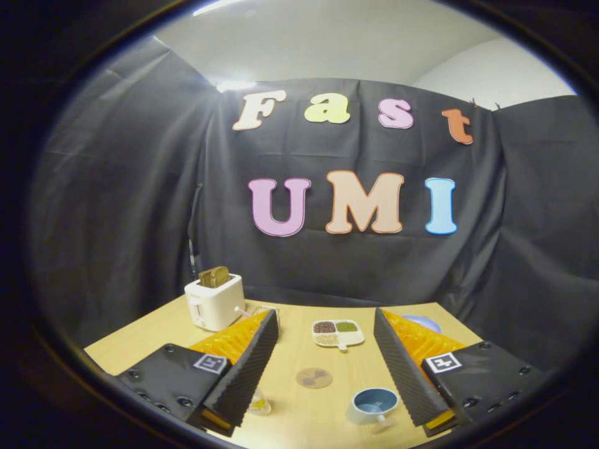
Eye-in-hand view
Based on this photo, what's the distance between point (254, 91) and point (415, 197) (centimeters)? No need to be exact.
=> 108 cm
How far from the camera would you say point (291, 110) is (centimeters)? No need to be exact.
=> 87 cm
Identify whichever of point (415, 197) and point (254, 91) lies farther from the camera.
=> Point (254, 91)
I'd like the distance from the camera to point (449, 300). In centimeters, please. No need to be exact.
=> 70 cm
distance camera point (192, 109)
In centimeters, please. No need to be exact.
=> 81 cm
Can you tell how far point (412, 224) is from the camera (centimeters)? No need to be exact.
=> 78 cm
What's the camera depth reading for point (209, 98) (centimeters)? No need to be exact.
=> 87 cm
